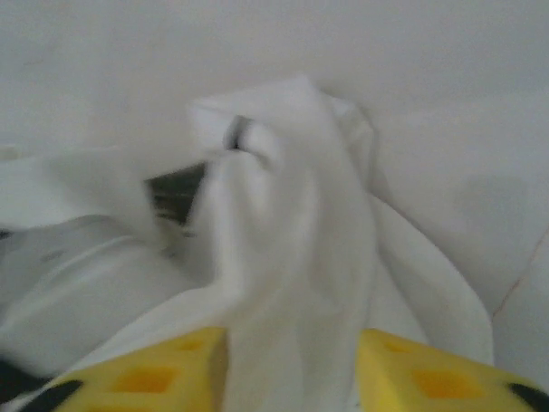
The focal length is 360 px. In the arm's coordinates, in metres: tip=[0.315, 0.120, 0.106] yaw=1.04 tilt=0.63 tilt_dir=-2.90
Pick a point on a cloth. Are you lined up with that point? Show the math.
Cloth: pixel (365, 264)
Spot straight below the gripper: (359, 295)
Error right in the image ≈ 0.000 m
Error up in the image ≈ 0.012 m
Image right, in the arm's axes = (cos(yaw), sin(yaw)) = (cos(1.04), sin(1.04)) = (0.506, 0.862)
Image up, in the arm's axes = (-sin(yaw), cos(yaw)) = (-0.862, 0.506)
Move = error right × image right + error up × image up = 0.000 × (0.506, 0.862) + 0.012 × (-0.862, 0.506) = (-0.010, 0.006) m
New position = tip + move = (0.315, 0.120) + (-0.010, 0.006) = (0.305, 0.126) m
Length of the move = √((-0.010)² + 0.006²) = 0.012 m
Lined up (within 0.02 m)? 0.012 < 0.02, so yes
